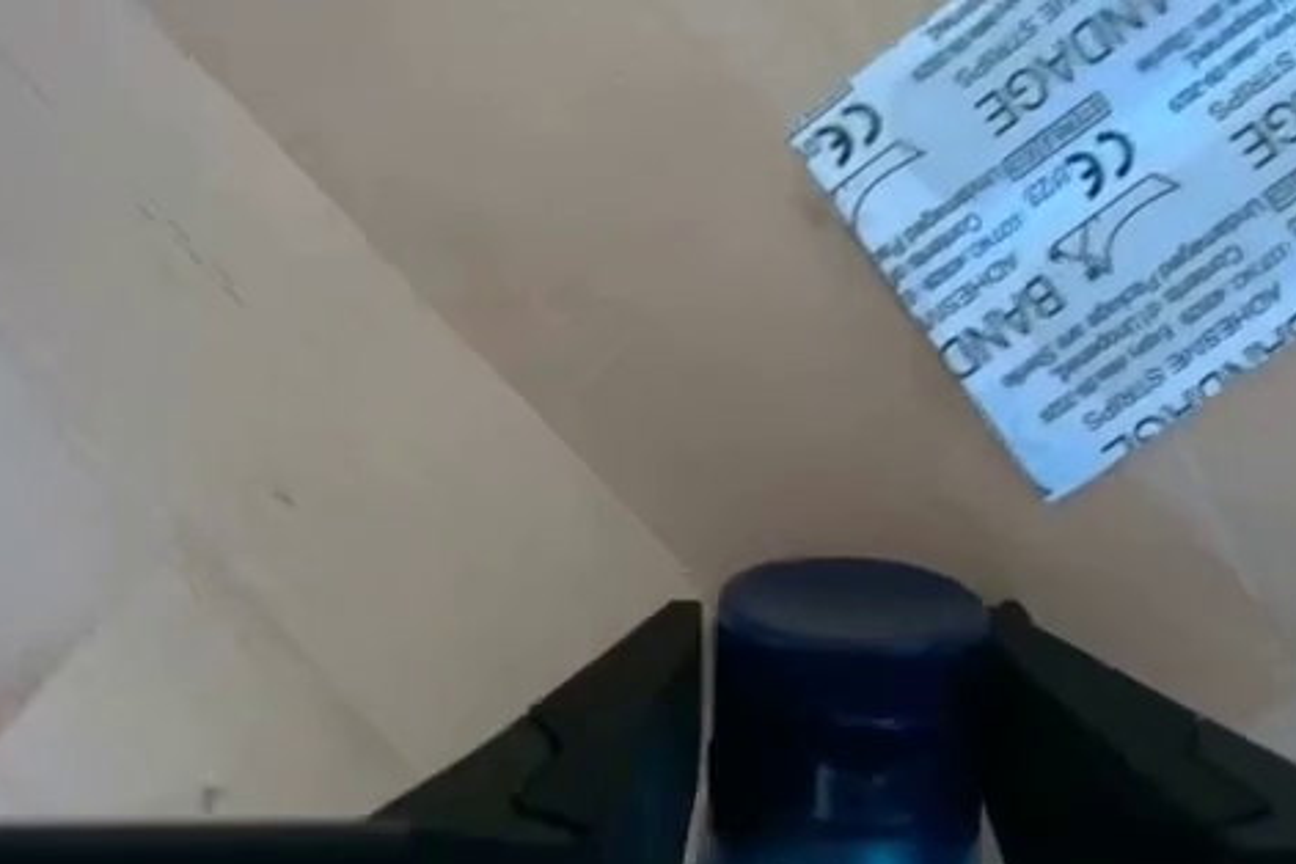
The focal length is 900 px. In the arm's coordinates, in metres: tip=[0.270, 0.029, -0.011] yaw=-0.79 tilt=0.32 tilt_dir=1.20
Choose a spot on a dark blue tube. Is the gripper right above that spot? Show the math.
Dark blue tube: pixel (846, 727)
Spot straight below the gripper: (843, 643)
Gap right in the image ≈ 0.001 m
Gap up in the image ≈ -0.003 m
Image right, in the arm's axes = (cos(yaw), sin(yaw)) = (cos(-0.79), sin(-0.79)) = (0.704, -0.710)
Image up, in the arm's axes = (-sin(yaw), cos(yaw)) = (0.710, 0.704)
Move = gap right × image right + gap up × image up = 0.001 × (0.704, -0.710) + (-0.003) × (0.710, 0.704) = (-0.001, -0.003) m
Goal = tip + move = (0.270, 0.029) + (-0.001, -0.003) = (0.269, 0.026) m
Length of the move = √((-0.001)² + (-0.003)²) = 0.003 m
Lined up (within 0.02 m)? 0.003 < 0.02, so yes
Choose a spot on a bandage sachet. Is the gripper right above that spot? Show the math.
Bandage sachet: pixel (1203, 204)
Spot straight below the gripper: (843, 643)
Gap right in the image ≈ 0.041 m
Gap up in the image ≈ 0.052 m
Image right, in the arm's axes = (cos(yaw), sin(yaw)) = (cos(-0.79), sin(-0.79)) = (0.704, -0.710)
Image up, in the arm's axes = (-sin(yaw), cos(yaw)) = (0.710, 0.704)
Move = gap right × image right + gap up × image up = 0.041 × (0.704, -0.710) + 0.052 × (0.710, 0.704) = (0.066, 0.007) m
Goal = tip + move = (0.270, 0.029) + (0.066, 0.007) = (0.336, 0.036) m
Length of the move = √(0.066² + 0.007²) = 0.066 m
Lined up (within 0.02 m)? 0.066 ≥ 0.02, so no
